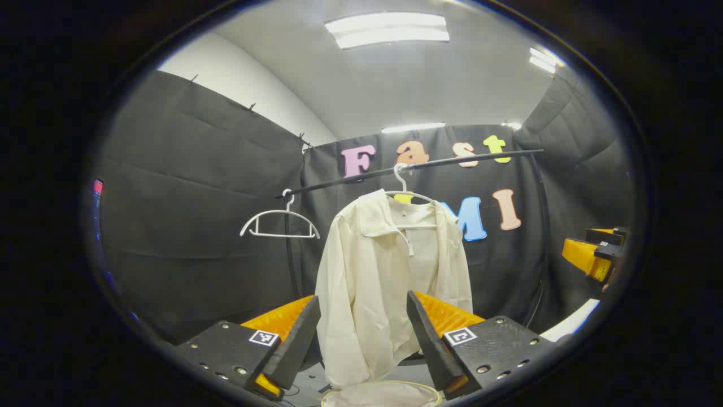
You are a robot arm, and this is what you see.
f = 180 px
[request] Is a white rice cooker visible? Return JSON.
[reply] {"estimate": false}
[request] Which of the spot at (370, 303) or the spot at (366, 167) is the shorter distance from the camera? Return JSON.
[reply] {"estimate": "spot at (370, 303)"}
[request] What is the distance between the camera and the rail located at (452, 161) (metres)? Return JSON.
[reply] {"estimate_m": 0.47}
